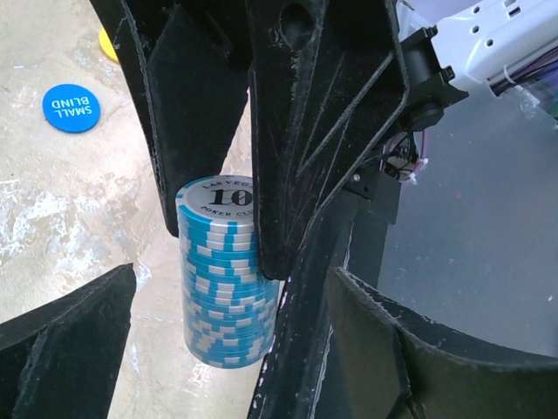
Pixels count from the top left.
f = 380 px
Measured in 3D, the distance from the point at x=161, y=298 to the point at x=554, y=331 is 58.9 cm.
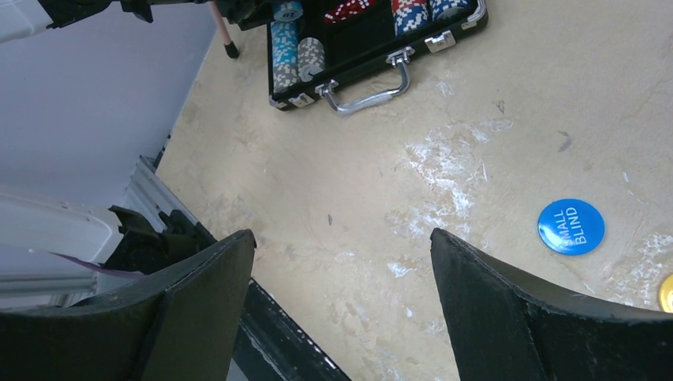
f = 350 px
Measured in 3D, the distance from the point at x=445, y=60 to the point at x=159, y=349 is 40.5 cm.
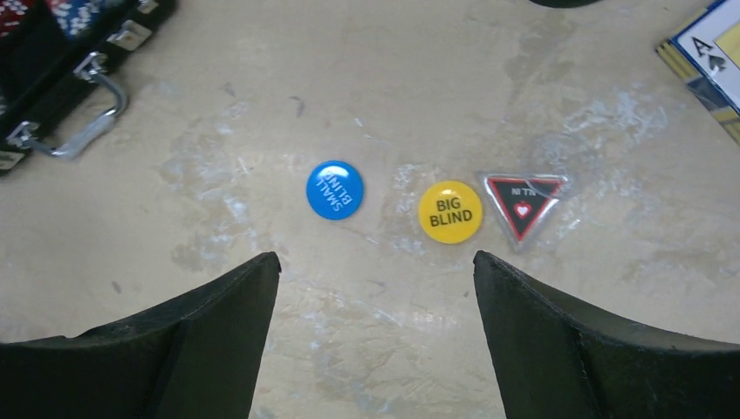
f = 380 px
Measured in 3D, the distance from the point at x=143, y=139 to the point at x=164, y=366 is 36.6 cm.
